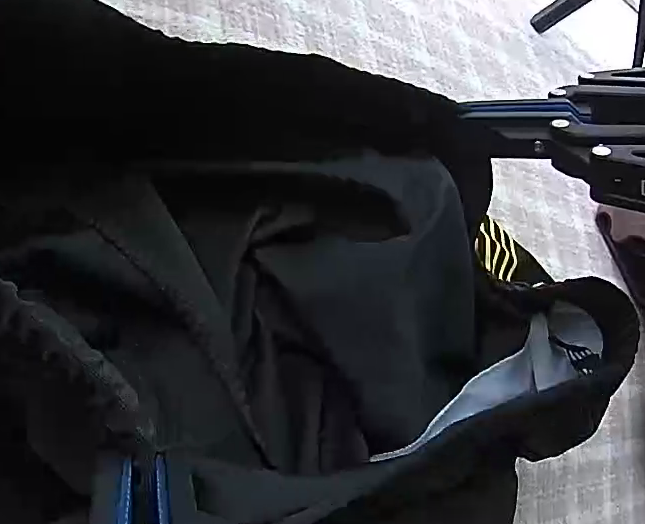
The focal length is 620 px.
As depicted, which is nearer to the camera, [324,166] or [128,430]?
[128,430]

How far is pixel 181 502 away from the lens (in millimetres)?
93

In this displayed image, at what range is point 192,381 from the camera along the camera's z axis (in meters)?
0.187

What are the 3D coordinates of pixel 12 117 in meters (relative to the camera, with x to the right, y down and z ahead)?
(-0.089, -0.044, 0.161)

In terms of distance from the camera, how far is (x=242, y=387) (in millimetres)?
199

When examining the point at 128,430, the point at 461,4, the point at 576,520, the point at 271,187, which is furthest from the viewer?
the point at 461,4

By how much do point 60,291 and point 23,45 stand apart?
7.4 cm

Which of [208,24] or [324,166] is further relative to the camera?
[208,24]

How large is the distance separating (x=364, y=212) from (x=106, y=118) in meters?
0.100

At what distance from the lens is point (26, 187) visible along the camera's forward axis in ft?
0.566

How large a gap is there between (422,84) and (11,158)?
0.820 feet

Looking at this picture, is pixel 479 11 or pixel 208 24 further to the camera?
pixel 479 11

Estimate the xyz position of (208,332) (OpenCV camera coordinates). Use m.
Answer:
(-0.036, 0.022, 0.190)

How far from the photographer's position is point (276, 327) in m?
0.215

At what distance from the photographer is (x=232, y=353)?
19.7 cm

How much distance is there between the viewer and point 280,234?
0.725 feet

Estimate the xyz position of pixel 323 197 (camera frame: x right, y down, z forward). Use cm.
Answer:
(0.1, -2.3, 22.6)

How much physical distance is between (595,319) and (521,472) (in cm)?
12.5

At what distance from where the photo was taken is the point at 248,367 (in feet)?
0.670

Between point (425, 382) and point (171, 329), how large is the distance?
105mm

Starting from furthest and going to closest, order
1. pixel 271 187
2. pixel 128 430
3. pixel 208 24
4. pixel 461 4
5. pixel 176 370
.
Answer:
1. pixel 461 4
2. pixel 208 24
3. pixel 271 187
4. pixel 176 370
5. pixel 128 430

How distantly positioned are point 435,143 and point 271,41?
105 mm

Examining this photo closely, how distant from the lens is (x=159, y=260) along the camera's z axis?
18.6cm
